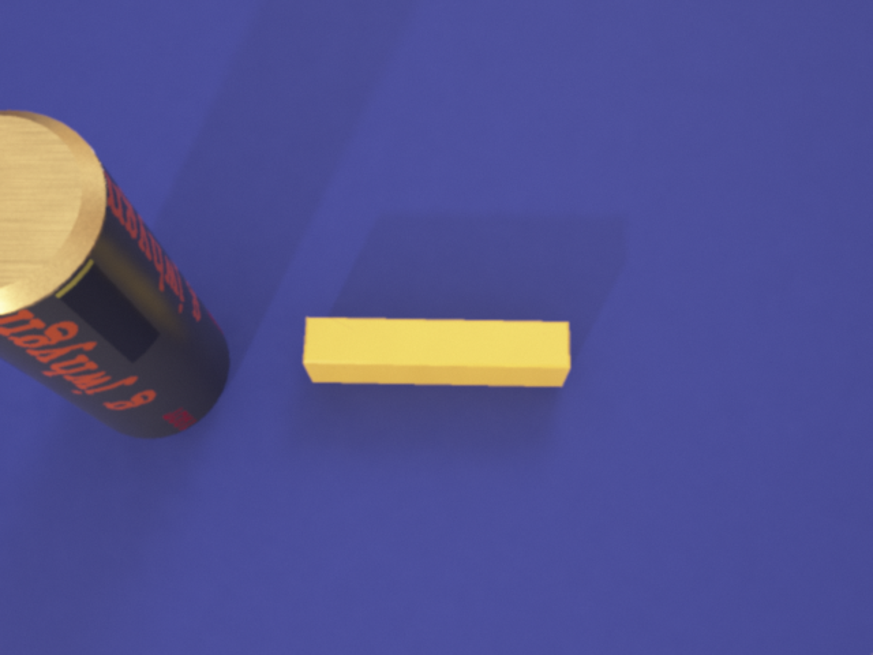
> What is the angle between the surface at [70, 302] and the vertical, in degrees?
0
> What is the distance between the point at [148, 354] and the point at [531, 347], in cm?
12.5
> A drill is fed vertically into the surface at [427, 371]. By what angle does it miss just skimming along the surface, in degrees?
1
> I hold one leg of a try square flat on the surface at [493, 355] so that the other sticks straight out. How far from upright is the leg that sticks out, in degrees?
0
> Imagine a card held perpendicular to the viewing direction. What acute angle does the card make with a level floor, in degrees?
19
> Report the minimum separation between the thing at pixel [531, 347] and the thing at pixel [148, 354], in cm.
3.0
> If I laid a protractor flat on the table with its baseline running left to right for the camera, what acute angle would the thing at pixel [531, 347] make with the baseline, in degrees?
1
